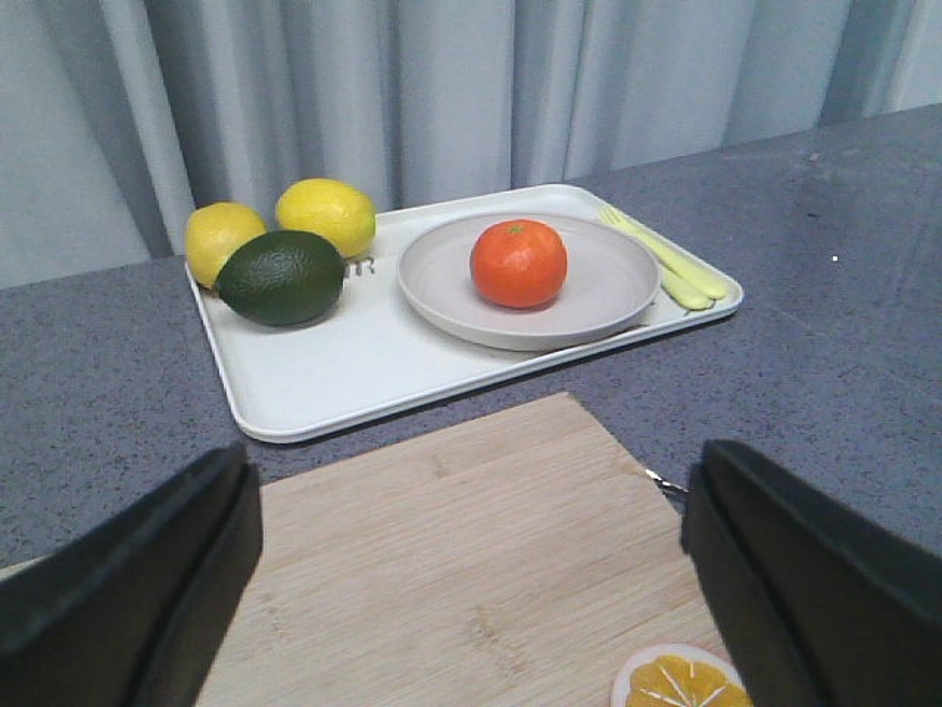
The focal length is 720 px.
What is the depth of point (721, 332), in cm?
52.2
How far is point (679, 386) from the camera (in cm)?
46.6
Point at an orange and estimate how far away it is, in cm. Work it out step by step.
Position in the image: (518, 257)
Endpoints: (470, 262), (567, 262)
Size in the image = 567 - 470 = 97 px
Actual size ~ 6.9 cm
Distance from the camera = focal length * actual size / size in the image = 720 * 6.9 / 97 = 51.2 cm
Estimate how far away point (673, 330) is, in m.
0.516
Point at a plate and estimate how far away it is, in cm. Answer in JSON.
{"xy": [613, 280], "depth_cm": 57.6}
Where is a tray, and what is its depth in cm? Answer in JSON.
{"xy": [299, 383], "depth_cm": 45.5}
